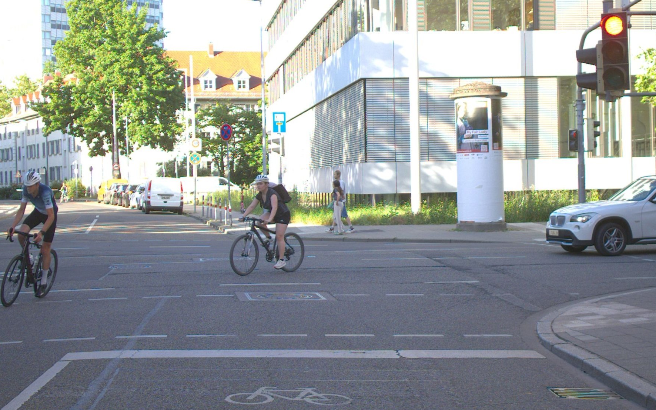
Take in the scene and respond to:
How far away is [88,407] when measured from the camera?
28.6ft

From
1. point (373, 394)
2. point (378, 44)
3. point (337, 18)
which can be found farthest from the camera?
point (337, 18)

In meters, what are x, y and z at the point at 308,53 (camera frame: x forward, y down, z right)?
(71.75, -8.50, -1.13)

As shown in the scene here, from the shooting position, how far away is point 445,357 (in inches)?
449

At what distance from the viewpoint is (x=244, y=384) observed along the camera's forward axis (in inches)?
387

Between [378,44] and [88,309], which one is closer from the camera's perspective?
[88,309]

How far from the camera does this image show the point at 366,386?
9.78 metres

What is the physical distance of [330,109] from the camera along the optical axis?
61.0 meters

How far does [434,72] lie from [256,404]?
3902 cm

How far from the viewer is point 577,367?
1101 cm

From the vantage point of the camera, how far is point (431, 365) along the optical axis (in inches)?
432

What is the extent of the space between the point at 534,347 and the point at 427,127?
31.2 metres

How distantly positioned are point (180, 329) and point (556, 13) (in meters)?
36.9

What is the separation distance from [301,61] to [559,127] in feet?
102

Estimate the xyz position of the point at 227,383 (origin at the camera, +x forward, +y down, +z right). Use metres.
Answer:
(9.83, 1.37, -0.78)

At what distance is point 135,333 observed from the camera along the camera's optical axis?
1293 centimetres

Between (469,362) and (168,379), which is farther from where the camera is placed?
(469,362)

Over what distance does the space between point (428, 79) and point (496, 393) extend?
3420 centimetres

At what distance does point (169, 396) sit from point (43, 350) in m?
3.13

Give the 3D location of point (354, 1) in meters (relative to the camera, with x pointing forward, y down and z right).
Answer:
(52.76, -8.40, 1.08)

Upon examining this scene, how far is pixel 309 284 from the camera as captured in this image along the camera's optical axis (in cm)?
1862

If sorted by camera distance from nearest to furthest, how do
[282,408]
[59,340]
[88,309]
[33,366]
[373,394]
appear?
[282,408], [373,394], [33,366], [59,340], [88,309]

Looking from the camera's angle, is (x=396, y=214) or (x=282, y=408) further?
(x=396, y=214)
